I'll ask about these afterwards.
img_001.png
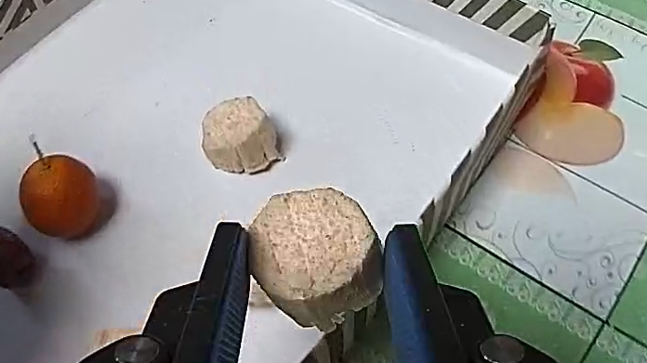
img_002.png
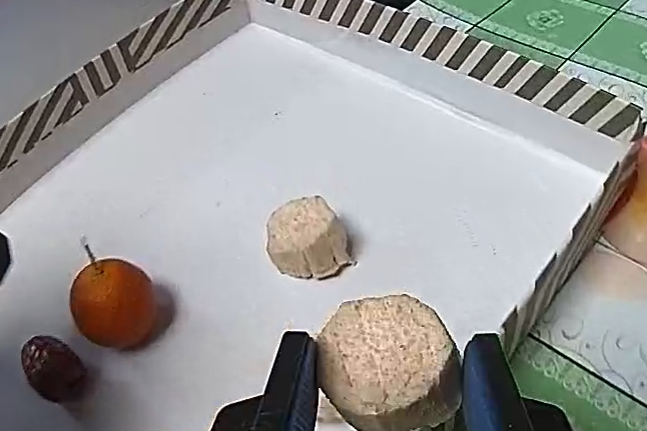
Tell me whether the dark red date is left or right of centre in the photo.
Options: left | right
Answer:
left
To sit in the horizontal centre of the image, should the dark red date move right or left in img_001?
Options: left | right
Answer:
right
